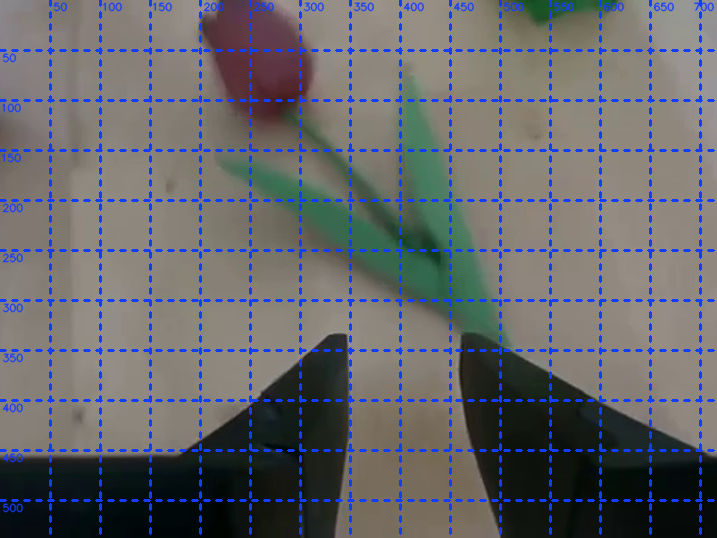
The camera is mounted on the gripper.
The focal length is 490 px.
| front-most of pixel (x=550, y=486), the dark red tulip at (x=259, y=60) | pixel (x=550, y=486) |
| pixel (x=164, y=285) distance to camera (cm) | 16.6 |
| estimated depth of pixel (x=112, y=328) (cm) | 16.2 |
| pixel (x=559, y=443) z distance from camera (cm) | 6.3 |
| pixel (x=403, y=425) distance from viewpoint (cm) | 14.9 |
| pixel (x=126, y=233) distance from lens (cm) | 17.3 |
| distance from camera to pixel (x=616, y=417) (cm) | 6.9 |
